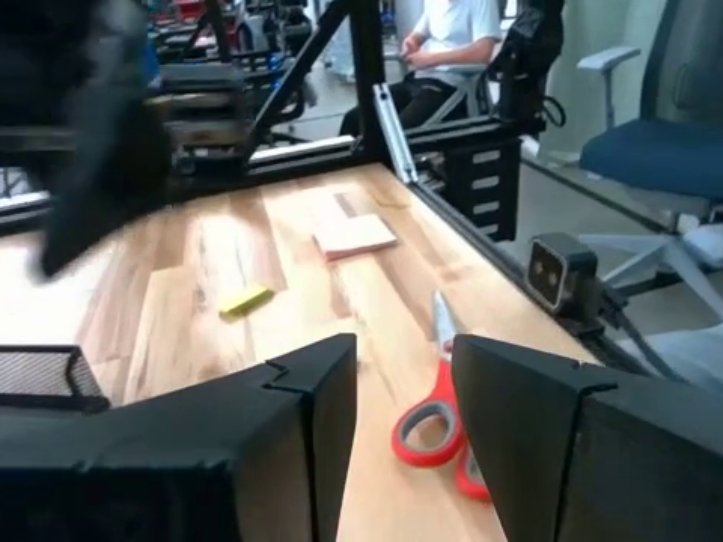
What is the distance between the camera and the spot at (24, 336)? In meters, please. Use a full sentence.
The range from the camera to the spot at (24, 336) is 0.436 meters.
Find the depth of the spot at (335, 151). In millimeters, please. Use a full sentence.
The spot at (335, 151) lies at roughly 751 millimeters from the camera.
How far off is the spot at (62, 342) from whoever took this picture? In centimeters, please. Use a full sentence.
The z-distance from the camera to the spot at (62, 342) is 42.1 centimeters.
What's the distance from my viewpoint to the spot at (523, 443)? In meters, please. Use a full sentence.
The distance from the camera to the spot at (523, 443) is 0.076 meters.
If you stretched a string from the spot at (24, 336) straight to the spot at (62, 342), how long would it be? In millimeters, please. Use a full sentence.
The actual distance between the spot at (24, 336) and the spot at (62, 342) is close to 45 millimeters.
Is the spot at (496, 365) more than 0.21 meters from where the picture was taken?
no
